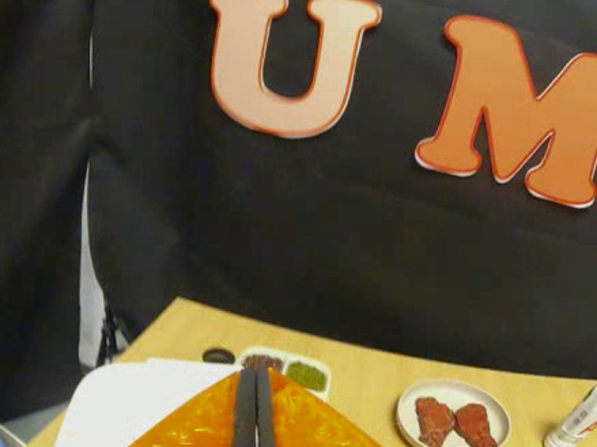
Am I right that the point at (256, 156) is closer to the camera than the point at (265, 443), or not? Reply YES or NO.
Answer: NO
Please tell me whether the point at (346, 68) or the point at (120, 188) is farther from the camera.
Answer: the point at (120, 188)
How far away from the viewer does the point at (506, 337) sit? No need to be exact.
Answer: 0.83m
Tell me the distance from the camera to the point at (363, 362). No need to be exact.
Answer: 0.78m
